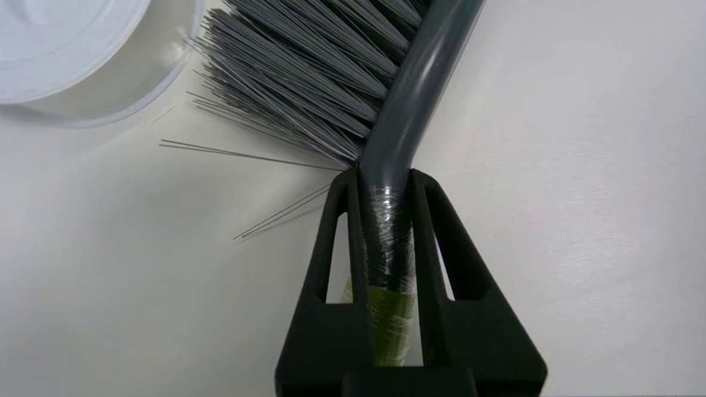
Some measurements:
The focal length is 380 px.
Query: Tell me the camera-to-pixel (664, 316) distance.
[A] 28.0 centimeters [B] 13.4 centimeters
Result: [B] 13.4 centimeters
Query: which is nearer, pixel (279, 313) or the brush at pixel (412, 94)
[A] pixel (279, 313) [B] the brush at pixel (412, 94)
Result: [B] the brush at pixel (412, 94)
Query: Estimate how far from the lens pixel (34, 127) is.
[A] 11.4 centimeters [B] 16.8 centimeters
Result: [B] 16.8 centimeters
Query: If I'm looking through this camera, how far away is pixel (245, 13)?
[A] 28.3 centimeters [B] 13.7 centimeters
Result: [B] 13.7 centimeters
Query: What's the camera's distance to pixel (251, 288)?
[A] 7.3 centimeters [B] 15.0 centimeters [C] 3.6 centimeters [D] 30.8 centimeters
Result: [B] 15.0 centimeters
